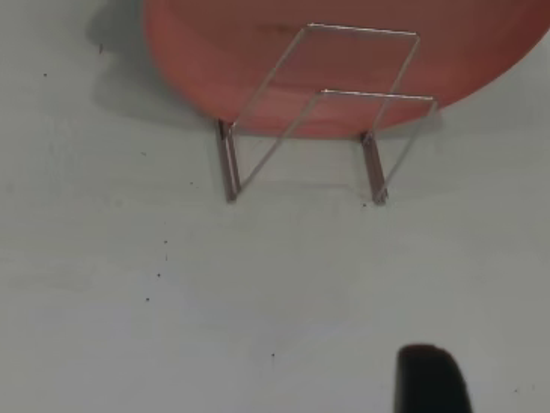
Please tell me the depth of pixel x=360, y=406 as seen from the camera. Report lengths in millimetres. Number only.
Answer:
394
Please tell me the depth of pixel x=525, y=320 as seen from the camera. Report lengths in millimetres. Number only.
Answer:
439
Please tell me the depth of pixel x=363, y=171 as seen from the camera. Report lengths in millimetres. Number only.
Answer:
452
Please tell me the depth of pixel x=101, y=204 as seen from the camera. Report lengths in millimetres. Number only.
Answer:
403
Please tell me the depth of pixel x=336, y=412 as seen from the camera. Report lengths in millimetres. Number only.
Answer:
390
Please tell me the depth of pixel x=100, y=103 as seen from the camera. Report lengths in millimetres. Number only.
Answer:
424
